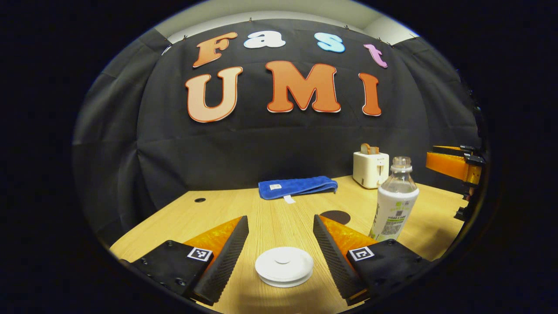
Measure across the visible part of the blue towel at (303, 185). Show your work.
Actual size ≈ 35.0 cm
Endpoints: (259, 191), (336, 181)
Size in the image = √((336 - 259)² + (191 - 181)²) = 78 px
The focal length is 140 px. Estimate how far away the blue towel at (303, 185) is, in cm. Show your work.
Depth = focal length · actual size / size in the image = 140 · 35.0 / 78 = 62.8 cm
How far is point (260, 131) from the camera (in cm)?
62.2
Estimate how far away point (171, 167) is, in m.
0.57
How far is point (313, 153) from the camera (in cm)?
66.2
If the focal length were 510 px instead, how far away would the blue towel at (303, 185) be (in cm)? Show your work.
Depth = focal length · actual size / size in the image = 510 · 35.0 / 78 = 228.8 cm
